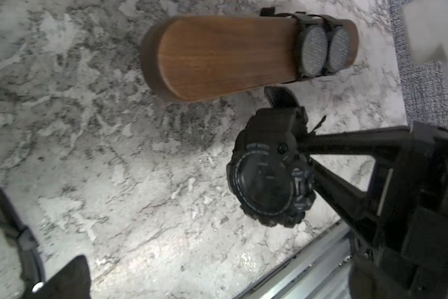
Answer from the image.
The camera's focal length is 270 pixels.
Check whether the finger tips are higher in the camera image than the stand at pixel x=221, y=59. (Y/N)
N.
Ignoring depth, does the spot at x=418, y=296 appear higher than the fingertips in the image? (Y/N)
N.
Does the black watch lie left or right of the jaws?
right
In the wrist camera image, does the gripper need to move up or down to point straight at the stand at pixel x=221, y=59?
up
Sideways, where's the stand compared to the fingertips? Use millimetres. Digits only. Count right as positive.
+5
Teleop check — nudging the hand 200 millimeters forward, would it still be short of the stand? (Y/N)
N.
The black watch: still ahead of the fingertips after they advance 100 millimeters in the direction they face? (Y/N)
N.
